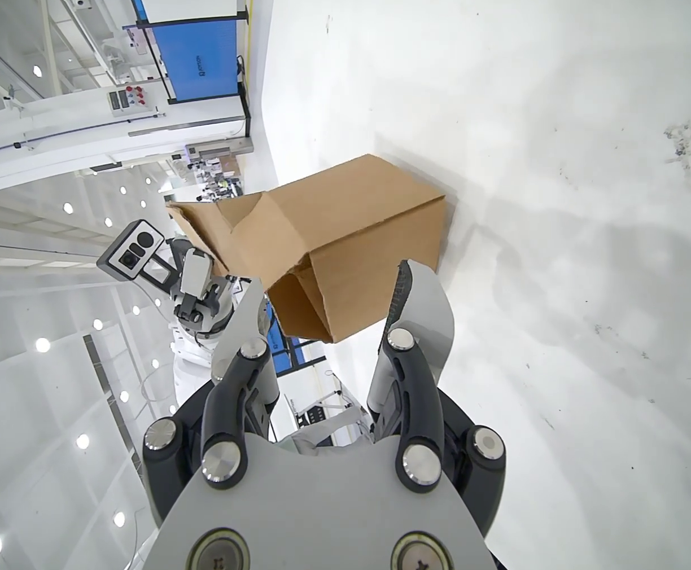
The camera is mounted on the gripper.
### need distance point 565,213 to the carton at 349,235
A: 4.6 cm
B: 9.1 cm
B: 9.1 cm

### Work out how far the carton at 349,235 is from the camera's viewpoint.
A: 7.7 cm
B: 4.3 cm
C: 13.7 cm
C: 13.7 cm

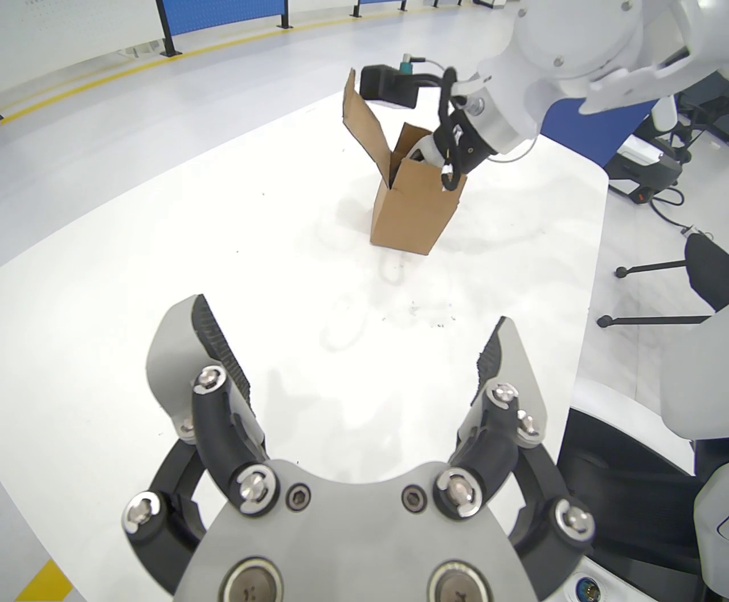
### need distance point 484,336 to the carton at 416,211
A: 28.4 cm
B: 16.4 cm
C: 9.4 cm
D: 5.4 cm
B: 16.4 cm

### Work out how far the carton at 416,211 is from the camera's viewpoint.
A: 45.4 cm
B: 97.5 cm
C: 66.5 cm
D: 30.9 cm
D: 30.9 cm

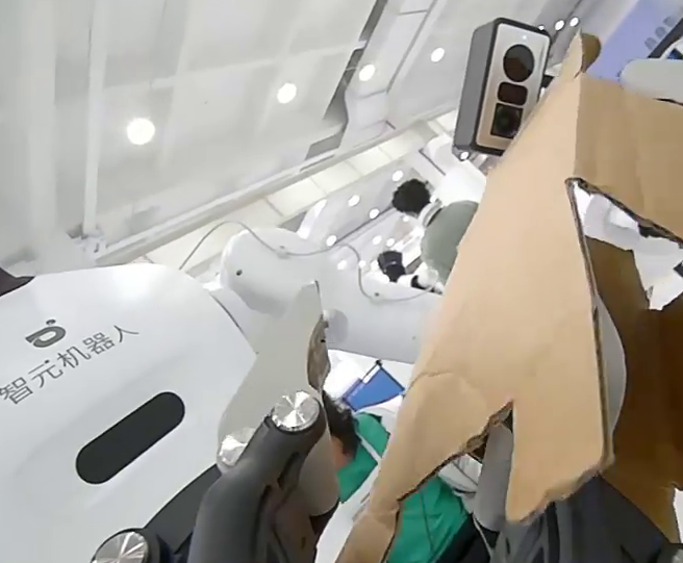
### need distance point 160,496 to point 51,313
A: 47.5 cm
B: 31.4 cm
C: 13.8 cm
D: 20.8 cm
C: 13.8 cm

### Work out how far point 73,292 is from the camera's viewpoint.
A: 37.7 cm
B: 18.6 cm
A: 37.7 cm

